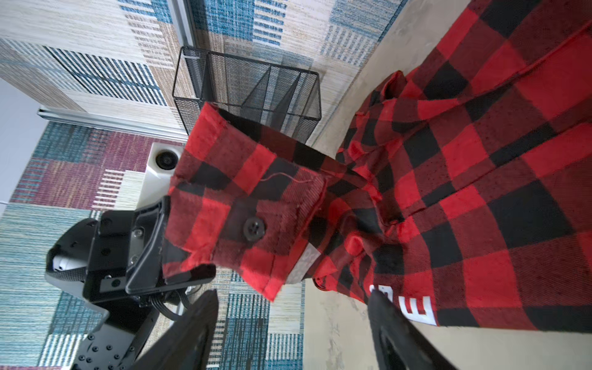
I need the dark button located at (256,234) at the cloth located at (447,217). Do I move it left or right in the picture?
Right
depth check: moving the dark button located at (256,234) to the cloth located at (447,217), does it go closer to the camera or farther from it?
Farther
